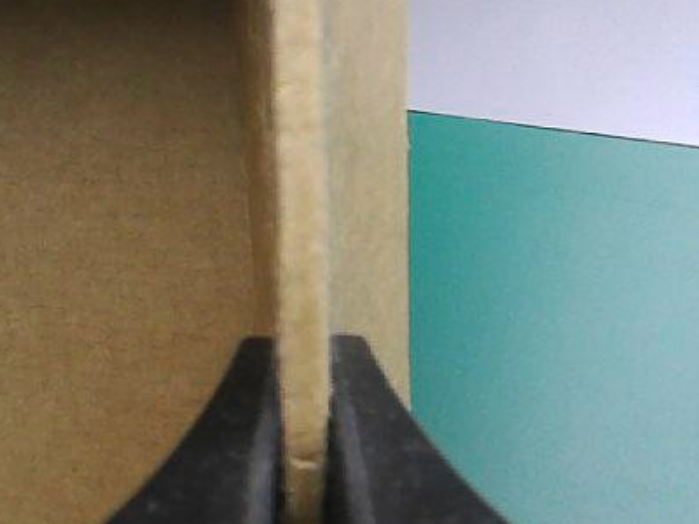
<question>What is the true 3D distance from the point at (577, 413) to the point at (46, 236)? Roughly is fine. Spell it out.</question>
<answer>Thirty-eight centimetres.</answer>
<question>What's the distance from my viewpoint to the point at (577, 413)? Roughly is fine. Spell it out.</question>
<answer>Fifty-three centimetres.</answer>
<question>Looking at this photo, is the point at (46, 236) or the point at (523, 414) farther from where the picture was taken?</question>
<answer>The point at (523, 414).</answer>
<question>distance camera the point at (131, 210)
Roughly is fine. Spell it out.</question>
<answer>Twenty-two centimetres.</answer>
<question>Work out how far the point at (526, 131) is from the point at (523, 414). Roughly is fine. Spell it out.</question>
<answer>Twenty-four centimetres.</answer>
